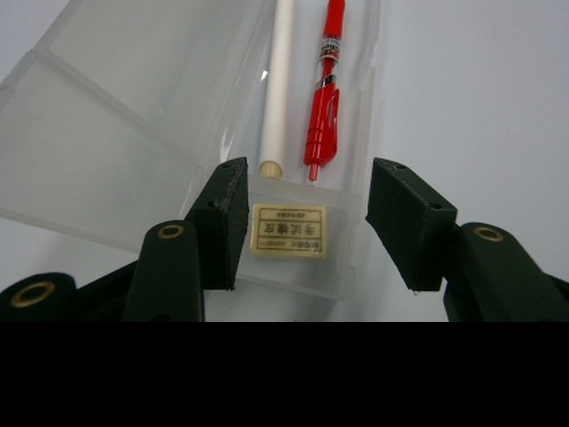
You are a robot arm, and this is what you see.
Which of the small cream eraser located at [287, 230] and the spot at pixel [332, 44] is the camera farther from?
spot at pixel [332, 44]
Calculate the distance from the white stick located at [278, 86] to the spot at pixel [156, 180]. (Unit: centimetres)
8.5
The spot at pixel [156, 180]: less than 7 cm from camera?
no
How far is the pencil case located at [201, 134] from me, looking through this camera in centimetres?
16.7
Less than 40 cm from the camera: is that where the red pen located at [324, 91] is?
yes
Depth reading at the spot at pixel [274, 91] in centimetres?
16.4
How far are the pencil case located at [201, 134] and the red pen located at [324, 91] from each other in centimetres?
7.3
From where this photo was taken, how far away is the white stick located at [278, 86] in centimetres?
16.7
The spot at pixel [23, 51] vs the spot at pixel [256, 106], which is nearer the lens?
spot at pixel [256, 106]
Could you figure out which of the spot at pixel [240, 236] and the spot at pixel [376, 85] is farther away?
spot at pixel [376, 85]
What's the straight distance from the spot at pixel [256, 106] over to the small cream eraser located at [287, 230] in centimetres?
7.9
